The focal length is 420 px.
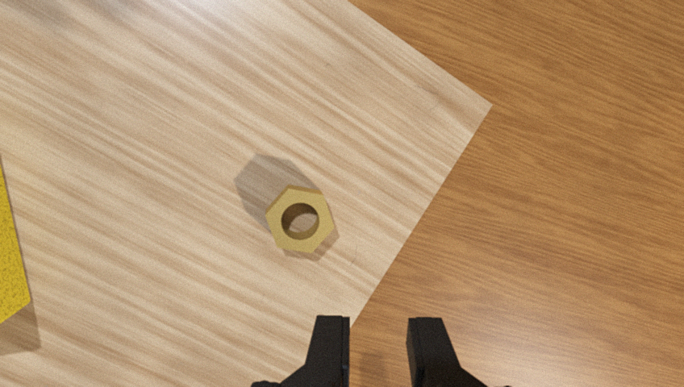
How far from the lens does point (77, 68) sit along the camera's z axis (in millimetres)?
212

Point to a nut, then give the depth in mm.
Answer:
[303,237], 229 mm

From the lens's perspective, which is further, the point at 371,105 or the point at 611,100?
the point at 611,100

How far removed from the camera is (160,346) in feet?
0.789

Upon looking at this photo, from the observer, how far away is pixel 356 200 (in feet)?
0.796

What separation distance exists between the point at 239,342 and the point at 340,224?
9.0 centimetres

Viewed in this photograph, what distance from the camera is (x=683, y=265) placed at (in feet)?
0.926

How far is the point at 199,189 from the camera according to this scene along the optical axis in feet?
0.753

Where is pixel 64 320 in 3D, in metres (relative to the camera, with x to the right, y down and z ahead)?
(-0.151, 0.069, 0.231)

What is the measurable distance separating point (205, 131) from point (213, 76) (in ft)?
0.096

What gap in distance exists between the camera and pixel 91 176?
22.1 centimetres

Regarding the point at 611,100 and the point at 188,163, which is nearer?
the point at 188,163

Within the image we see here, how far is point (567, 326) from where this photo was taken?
277 millimetres

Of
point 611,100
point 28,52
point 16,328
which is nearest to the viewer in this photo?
point 28,52

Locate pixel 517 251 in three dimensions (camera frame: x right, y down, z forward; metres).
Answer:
(0.109, 0.036, 0.263)

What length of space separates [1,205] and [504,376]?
0.304 metres

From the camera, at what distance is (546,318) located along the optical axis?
10.79 inches
